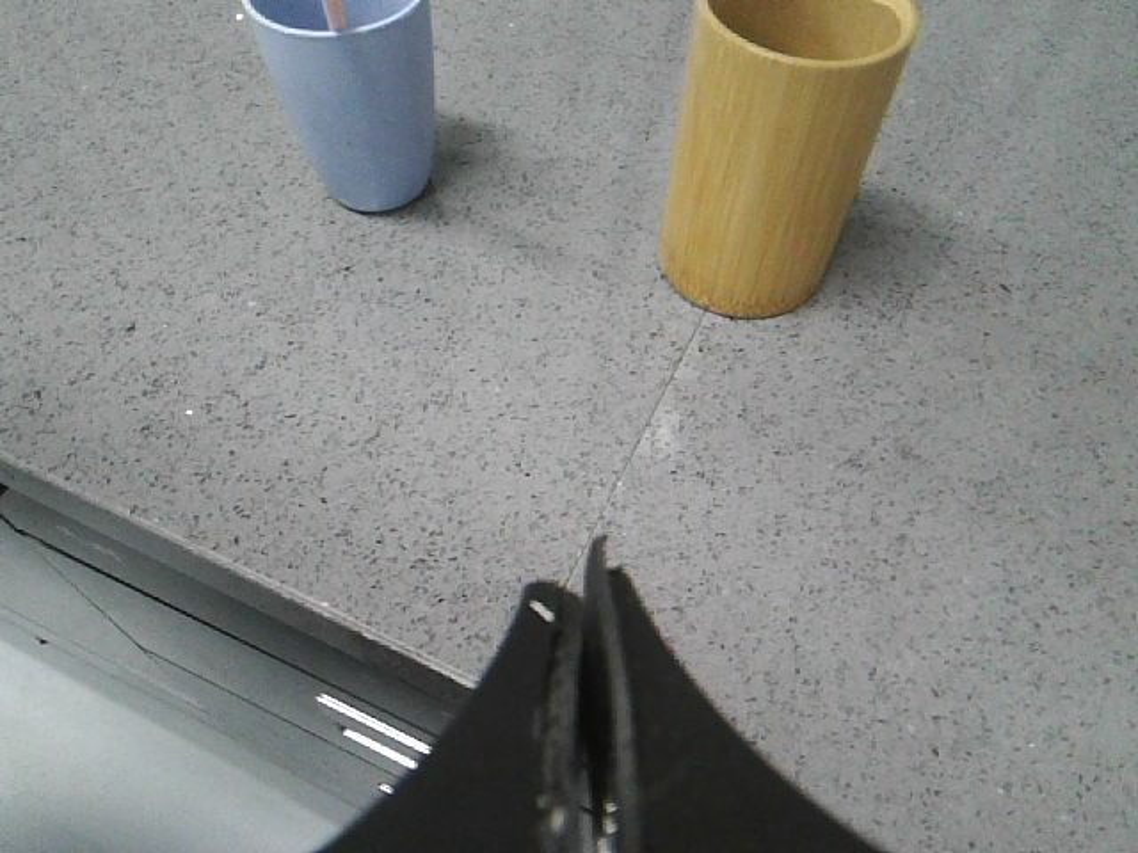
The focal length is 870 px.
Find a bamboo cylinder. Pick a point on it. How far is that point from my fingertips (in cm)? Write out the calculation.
Where the fingertips would meet: pixel (585, 646), depth ~ 11.7 cm
Bamboo cylinder: pixel (783, 150), depth ~ 32.8 cm
Forward = object depth - fingertip depth = 32.8 - 11.7 = 21.1 cm
Right of the fingertips ~ 7.9 cm
Down from the fingertips ~ -12.7 cm
Straight-line distance = sqrt(forward**2 + right**2 + down**2) = sqrt(21.1**2 + 7.9**2 + (-12.7)**2) = 25.9 cm
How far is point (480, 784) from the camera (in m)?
0.070
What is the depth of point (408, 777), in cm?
7.1
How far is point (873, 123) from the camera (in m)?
0.331
